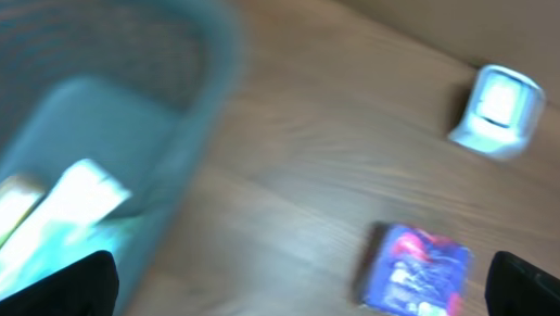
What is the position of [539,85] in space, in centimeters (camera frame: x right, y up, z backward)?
(47.9, 13.4, -61.9)

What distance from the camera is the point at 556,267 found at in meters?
0.574

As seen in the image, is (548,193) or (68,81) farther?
(548,193)

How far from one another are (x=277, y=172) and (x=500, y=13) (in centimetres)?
43.0

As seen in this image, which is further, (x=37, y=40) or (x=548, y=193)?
(x=548, y=193)

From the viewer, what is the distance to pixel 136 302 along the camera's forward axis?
480 millimetres

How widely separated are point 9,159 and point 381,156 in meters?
0.532

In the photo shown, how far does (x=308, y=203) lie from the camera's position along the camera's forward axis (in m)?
0.543

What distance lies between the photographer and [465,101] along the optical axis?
2.069 ft

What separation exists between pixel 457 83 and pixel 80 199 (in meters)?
0.645

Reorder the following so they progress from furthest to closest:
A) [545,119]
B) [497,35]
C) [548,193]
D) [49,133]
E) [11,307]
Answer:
[545,119] → [548,193] → [497,35] → [49,133] → [11,307]

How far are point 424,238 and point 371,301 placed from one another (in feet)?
0.379

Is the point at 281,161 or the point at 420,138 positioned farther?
the point at 420,138

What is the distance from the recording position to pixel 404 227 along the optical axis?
495 millimetres

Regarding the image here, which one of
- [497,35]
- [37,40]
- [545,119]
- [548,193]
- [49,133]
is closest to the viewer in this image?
[37,40]

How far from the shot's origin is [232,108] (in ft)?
1.852

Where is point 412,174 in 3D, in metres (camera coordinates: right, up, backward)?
(0.222, -0.027, -0.580)

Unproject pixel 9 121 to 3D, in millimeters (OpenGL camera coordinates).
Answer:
(-342, 47, -455)

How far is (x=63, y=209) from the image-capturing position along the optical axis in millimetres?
465

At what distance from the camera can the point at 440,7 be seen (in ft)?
1.849

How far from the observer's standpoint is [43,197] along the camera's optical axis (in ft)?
1.525

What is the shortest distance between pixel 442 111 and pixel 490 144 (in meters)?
0.099

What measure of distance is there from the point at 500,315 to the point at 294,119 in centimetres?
50.4
